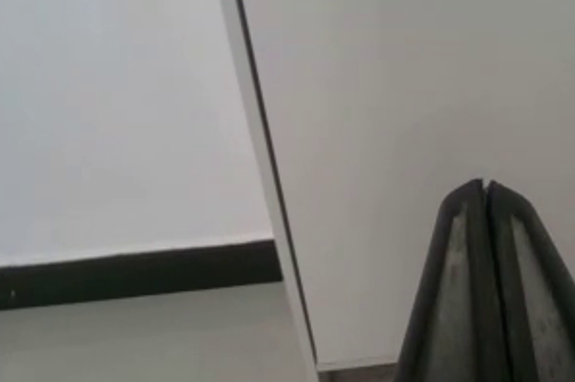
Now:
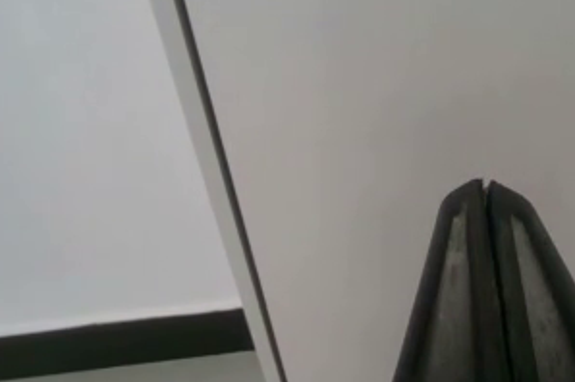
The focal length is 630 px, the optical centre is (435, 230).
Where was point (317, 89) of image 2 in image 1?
[317, 0]
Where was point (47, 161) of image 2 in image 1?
[85, 98]
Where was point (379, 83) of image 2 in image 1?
out of view
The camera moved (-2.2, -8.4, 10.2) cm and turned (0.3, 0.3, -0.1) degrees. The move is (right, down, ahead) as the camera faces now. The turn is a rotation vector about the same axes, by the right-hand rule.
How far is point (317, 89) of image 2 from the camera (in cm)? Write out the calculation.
Match in image 1: (317, 0)
Lens distortion: small
With the camera's turn undone = (317, 0) rotated by (-0.3, -0.3, 0.1) degrees = (314, 3)
Disparity in y = 3 - 89 = -86 px
Pixels from centre = 3 - 230 = -227 px
Depth = (focal length × move down - pixels from centre × move ahead) / disparity = (630 × (-8.4) - (-227) × 10.2) / (-86) = (-5292 - (-2315.4)) / (-86) = -2976.6 / (-86) = 34.6 cm
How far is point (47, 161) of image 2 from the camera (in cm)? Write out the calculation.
Match in image 1: (85, 98)
Lens distortion: small
With the camera's turn undone = (85, 98) rotated by (-0.3, -0.3, 0.1) degrees = (81, 100)
Disparity in y = 100 - 161 = -61 px
Pixels from centre = 100 - 230 = -130 px
Depth = (focal length × move down - pixels from centre × move ahead) / disparity = (630 × (-8.4) - (-130) × 10.2) / (-61) = (-5292 - (-1326)) / (-61) = -3966 / (-61) = 65.0 cm
